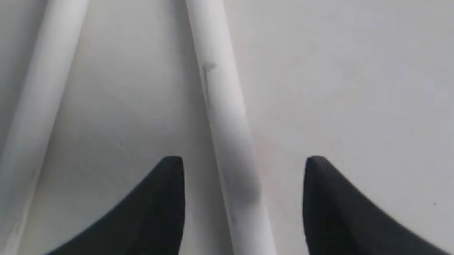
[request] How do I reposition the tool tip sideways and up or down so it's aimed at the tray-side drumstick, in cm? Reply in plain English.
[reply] For a straight-on approach to the tray-side drumstick, shift the end effector 0.9 cm left and 1.2 cm up.
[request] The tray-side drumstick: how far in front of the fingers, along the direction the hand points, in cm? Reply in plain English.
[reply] The forward offset of the tray-side drumstick from the gripper's fingertips along the gripper's axis is 3.8 cm.
